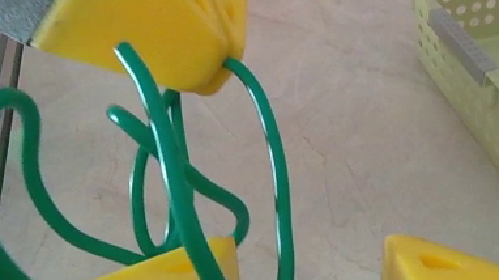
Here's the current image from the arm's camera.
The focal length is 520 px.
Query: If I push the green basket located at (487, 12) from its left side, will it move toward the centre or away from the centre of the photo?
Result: away from the centre
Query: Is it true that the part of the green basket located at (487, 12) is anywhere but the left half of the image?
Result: yes
